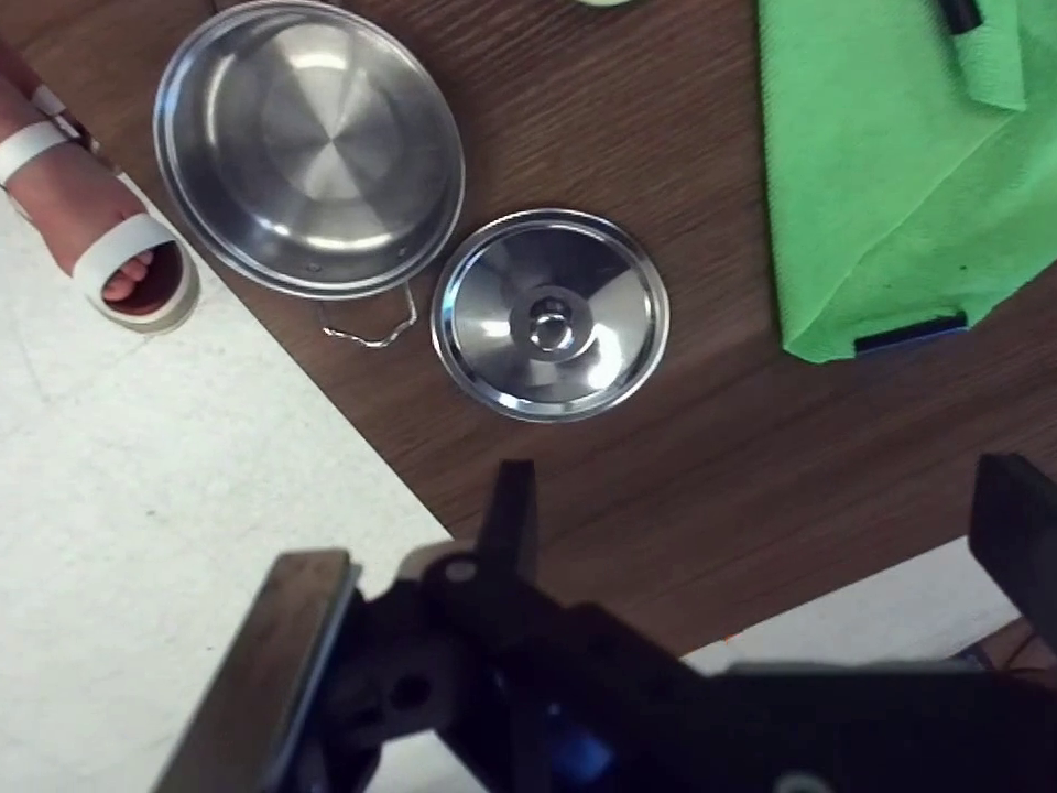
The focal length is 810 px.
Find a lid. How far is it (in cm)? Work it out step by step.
Pixel: (551, 317)
Endpoints: (434, 315), (668, 315)
Span in the image = 668 − 434 = 234 px
Physical span ≈ 9.4 cm
Depth = focal length × physical span / span in the image = 810 × 9.4 / 234 = 32.5 cm
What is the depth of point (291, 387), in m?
1.115
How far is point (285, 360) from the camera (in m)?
1.095
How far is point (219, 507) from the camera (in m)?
1.214
